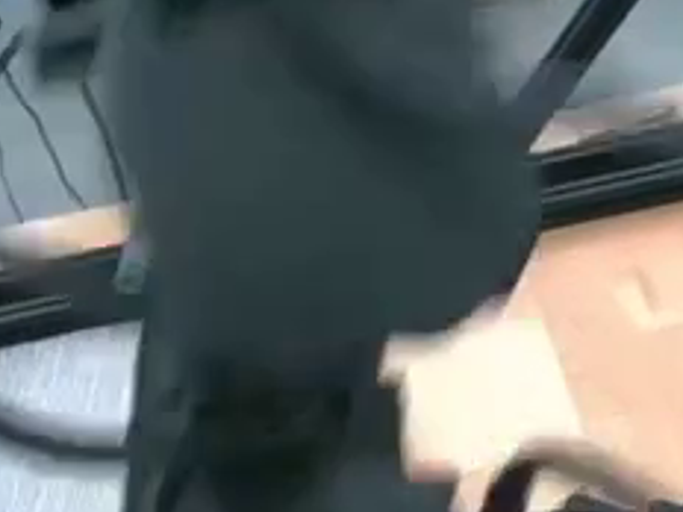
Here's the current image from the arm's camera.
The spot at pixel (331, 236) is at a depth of 0.141 m.
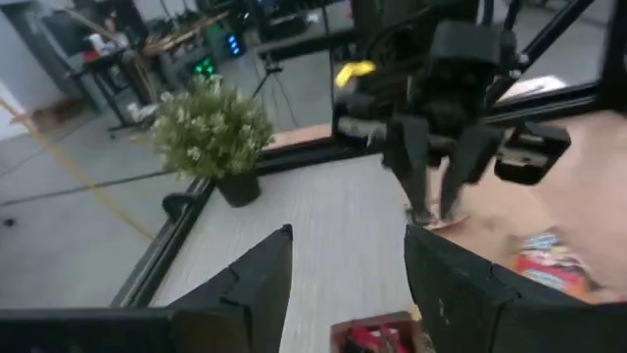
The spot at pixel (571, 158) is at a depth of 0.448 m.
